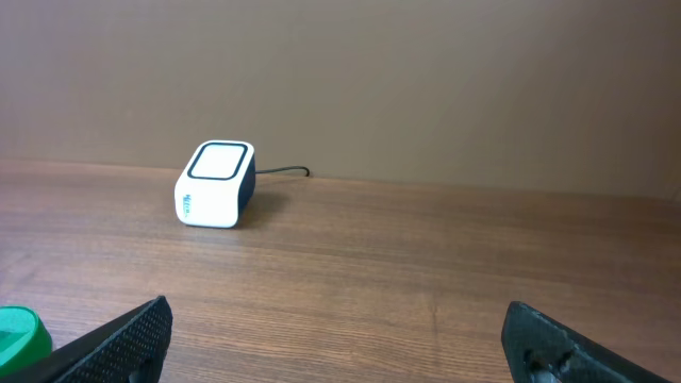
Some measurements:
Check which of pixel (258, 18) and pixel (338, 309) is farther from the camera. pixel (258, 18)
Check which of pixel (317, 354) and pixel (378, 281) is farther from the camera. pixel (378, 281)
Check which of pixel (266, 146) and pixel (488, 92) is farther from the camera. pixel (266, 146)
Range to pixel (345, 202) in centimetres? 55.1
